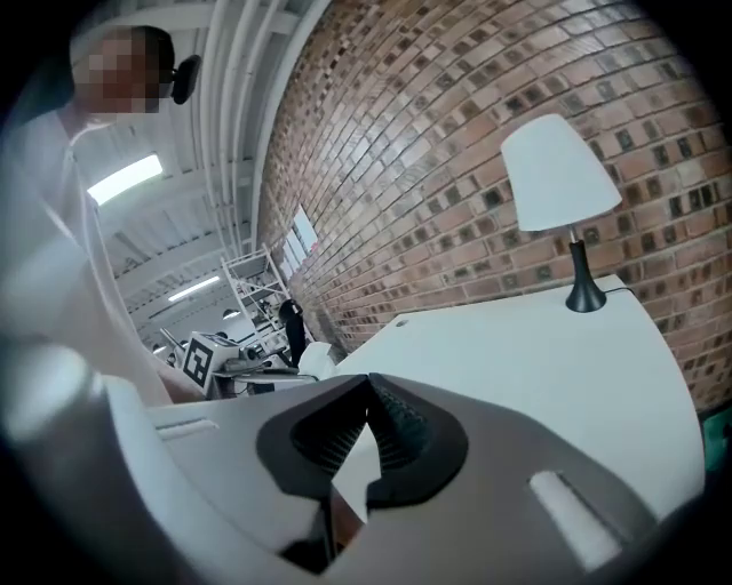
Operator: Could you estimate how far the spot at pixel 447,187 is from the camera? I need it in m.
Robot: approx. 0.444 metres
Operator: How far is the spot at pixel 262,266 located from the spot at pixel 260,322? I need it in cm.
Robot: approx. 102.0 centimetres
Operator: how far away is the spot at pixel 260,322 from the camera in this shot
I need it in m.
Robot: approx. 2.014 metres
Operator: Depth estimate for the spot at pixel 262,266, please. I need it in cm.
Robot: approx. 254.6 centimetres
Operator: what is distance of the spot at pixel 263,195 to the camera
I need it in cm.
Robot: approx. 157.7 centimetres
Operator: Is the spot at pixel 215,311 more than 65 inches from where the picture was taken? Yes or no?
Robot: yes
